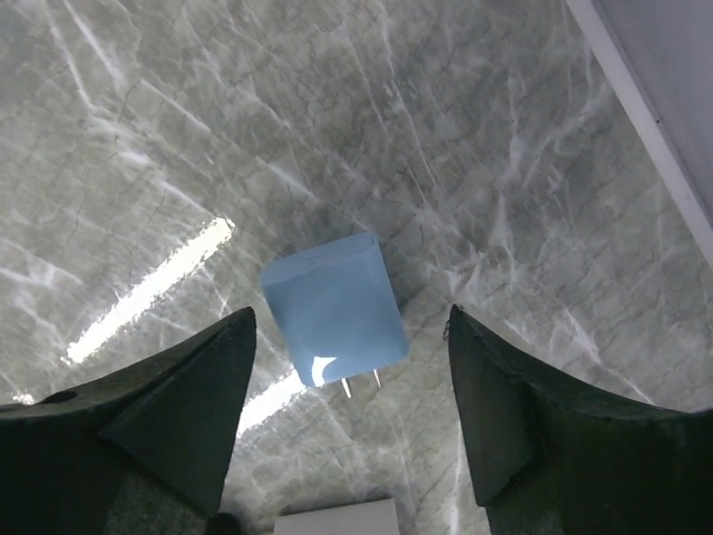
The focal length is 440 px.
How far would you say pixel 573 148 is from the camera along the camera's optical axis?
0.525 ft

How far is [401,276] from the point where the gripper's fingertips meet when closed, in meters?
0.033

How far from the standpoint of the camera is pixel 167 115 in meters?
0.148

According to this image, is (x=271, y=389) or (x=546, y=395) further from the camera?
(x=271, y=389)

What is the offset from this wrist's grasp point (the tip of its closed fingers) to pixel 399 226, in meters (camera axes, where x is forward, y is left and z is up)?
(0.016, -0.018, 0.033)

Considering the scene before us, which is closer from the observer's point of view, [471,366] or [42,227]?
[471,366]

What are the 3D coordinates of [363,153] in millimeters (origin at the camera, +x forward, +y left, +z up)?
(156, 0, 40)

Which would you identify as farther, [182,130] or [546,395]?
[182,130]

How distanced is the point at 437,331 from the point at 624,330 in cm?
8.1

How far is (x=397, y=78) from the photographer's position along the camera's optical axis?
5.86 inches

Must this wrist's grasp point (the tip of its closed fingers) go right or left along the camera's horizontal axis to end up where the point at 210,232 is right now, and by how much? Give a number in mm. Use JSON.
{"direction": "left", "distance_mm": 52}

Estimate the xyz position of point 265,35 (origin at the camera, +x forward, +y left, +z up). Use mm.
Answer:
(142, 32, 75)

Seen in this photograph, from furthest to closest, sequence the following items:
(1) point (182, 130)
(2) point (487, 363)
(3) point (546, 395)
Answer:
(1) point (182, 130) → (2) point (487, 363) → (3) point (546, 395)

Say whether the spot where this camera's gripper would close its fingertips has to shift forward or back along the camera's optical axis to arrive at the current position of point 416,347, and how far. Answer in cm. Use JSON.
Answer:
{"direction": "forward", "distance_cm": 3.2}

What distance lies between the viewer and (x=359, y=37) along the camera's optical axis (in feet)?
0.473

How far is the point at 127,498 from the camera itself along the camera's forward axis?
7.2 cm

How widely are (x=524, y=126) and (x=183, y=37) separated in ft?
0.392

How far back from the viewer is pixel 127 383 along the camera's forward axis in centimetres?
8.3

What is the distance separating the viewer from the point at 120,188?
0.506 feet

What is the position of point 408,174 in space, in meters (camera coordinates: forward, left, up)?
(0.159, -0.016, 0.033)

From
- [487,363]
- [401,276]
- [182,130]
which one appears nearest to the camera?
[487,363]

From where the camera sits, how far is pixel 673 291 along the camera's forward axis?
18.1 centimetres

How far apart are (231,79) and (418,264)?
9.3cm

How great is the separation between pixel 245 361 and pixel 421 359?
78mm

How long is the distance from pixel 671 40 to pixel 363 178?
11.8cm

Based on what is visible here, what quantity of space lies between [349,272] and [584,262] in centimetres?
9.9

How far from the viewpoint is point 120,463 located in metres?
0.069
